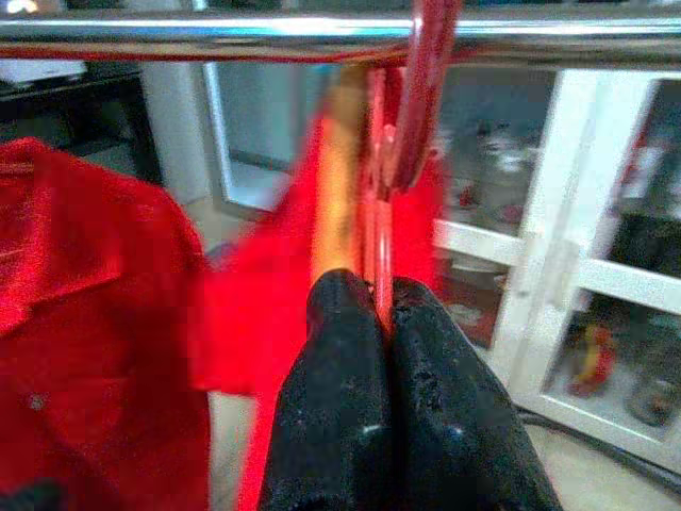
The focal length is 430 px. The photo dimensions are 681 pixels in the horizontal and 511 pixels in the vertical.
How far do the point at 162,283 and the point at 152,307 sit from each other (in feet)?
0.08

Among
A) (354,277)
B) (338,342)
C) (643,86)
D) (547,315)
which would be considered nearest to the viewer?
(338,342)

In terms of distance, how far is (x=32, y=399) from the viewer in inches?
14.60

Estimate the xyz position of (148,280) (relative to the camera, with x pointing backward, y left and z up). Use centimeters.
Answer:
(-41.6, 18.6, -2.8)

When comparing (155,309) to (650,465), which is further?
(650,465)

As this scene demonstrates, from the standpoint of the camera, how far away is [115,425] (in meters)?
0.43

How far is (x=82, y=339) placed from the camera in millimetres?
382

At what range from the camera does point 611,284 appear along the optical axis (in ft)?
2.28

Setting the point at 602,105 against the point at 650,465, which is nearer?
the point at 602,105

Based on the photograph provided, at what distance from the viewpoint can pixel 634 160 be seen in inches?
25.52

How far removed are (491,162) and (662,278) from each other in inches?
13.05

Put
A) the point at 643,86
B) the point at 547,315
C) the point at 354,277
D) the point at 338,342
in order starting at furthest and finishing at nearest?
the point at 547,315 → the point at 643,86 → the point at 354,277 → the point at 338,342

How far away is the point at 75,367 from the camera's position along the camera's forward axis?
1.260 feet

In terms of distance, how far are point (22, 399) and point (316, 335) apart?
41.2cm

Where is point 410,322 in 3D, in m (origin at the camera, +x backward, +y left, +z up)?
(-0.073, -0.012, -0.012)

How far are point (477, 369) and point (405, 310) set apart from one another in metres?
0.02

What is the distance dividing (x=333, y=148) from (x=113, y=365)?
1.225 feet

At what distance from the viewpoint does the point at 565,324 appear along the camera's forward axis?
2.553ft

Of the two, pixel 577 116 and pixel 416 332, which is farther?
pixel 577 116

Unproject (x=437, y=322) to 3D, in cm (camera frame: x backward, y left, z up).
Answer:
(-7.2, -1.6, -1.2)

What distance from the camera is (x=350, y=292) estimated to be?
0.268 feet

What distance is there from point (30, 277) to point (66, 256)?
0.096 feet

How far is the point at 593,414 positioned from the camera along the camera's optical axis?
0.83 m
